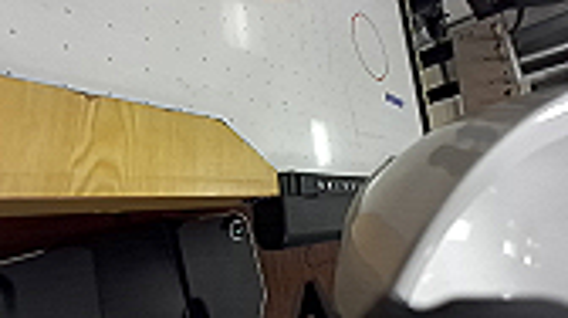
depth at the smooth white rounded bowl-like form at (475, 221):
14.6 cm
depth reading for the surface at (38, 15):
18.6 cm
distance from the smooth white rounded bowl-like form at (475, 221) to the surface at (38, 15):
27.0 cm
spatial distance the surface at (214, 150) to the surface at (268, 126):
8.9 cm
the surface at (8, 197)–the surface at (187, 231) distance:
64.7 cm
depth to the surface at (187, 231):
77.0 cm
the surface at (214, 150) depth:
24.6 cm
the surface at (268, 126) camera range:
32.1 cm
